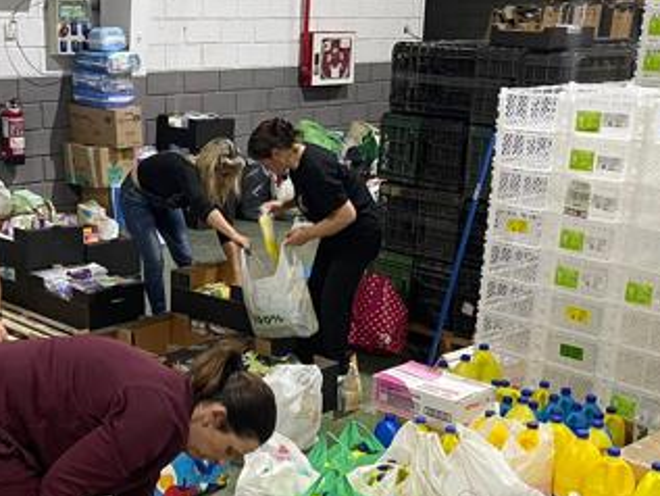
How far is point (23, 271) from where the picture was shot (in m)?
5.08

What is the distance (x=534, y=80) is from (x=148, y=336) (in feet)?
7.28

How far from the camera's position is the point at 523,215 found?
12.9 ft

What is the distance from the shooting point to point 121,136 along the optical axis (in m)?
7.26

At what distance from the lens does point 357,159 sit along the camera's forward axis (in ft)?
29.2

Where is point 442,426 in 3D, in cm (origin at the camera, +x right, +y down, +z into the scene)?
(41, 66, 361)

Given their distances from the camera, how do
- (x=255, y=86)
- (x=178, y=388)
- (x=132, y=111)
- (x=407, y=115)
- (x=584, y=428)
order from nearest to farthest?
(x=178, y=388), (x=584, y=428), (x=407, y=115), (x=132, y=111), (x=255, y=86)

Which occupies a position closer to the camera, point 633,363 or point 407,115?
point 633,363

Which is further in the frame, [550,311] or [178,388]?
[550,311]

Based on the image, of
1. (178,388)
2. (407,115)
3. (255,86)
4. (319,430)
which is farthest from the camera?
(255,86)

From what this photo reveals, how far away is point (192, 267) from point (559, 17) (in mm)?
3941

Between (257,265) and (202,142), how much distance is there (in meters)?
3.58

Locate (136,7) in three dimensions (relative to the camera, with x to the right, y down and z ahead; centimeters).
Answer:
(-149, -185, 738)

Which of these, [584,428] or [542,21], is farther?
[542,21]

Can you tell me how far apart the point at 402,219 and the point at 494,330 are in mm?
1323

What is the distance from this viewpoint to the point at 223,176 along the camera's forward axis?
4.43 meters

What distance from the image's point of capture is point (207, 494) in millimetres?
3655

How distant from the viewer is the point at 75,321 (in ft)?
15.5

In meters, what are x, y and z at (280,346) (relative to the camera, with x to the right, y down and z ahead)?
(-0.23, 0.46, 4.42)

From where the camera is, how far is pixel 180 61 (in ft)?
26.7

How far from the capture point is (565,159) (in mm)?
3785

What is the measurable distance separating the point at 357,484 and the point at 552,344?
1084mm

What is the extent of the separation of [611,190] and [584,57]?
4.68 ft
